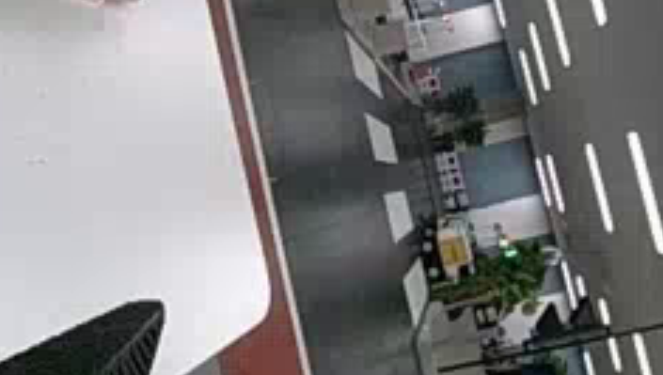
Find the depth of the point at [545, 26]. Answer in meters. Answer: 8.23
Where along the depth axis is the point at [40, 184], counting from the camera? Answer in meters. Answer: 0.33
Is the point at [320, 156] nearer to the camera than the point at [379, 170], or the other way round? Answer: point at [320, 156]
